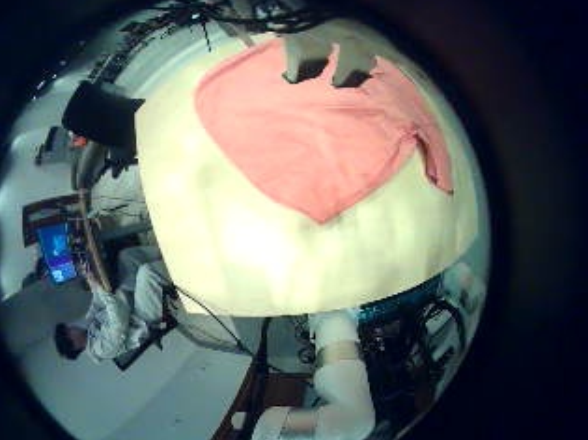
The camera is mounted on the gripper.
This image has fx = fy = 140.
The distance between the lens and point (245, 135) is twenty-four centimetres.
The depth of point (144, 135) is twenty-three centimetres.
Going straight from point (269, 120) to point (245, 135) covers five centimetres.
The distance from point (226, 282) to point (211, 360) is one hundred seventy-three centimetres.
In this image, the depth of point (226, 282) is roughly twenty-seven centimetres.
Between point (327, 248) and point (211, 360), the one that lies farther from the camera is point (211, 360).
Looking through the camera, point (269, 120) is about twenty-three centimetres away.
